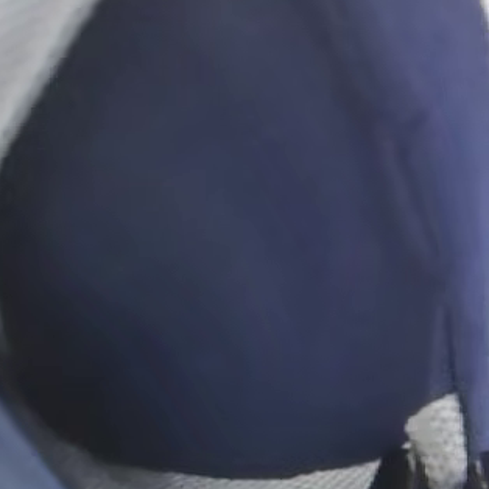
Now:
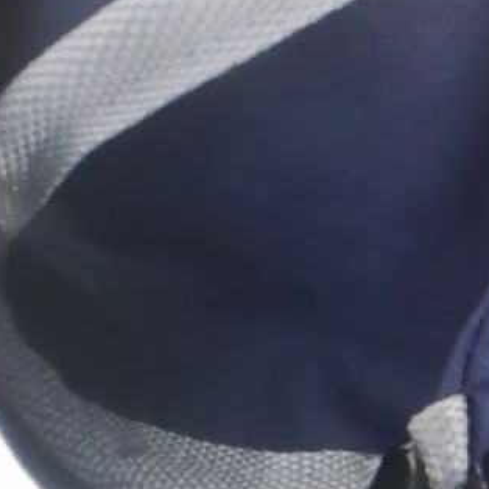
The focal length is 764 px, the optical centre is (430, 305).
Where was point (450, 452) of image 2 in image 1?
moved
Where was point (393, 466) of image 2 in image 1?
on the gripper
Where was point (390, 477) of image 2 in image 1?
on the gripper
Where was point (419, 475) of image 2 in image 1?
on the gripper
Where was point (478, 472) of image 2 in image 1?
on the gripper
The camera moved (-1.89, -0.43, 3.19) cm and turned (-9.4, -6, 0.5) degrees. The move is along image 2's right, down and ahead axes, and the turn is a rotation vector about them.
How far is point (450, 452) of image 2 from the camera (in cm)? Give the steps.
In image 1: it moved, so can't triangulate
Depth by eye: about 10.6 cm
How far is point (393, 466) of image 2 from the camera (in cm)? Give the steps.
In image 1: it moves with the camera, so can't triangulate
Depth by eye: about 11.0 cm
